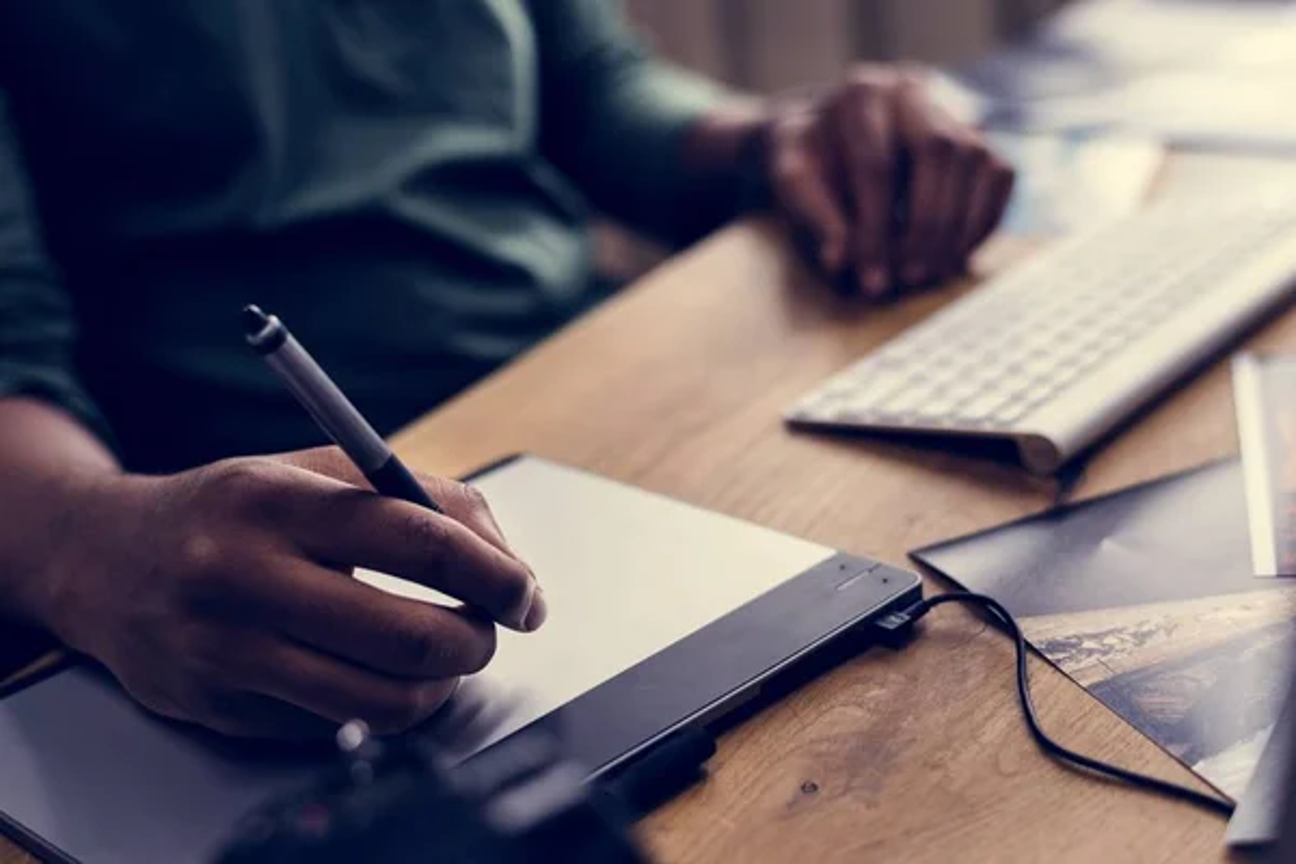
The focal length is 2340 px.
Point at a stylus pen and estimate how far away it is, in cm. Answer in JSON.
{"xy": [331, 409], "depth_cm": 84.0}
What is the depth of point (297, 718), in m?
0.852
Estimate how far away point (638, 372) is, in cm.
120.4
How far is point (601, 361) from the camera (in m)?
1.221
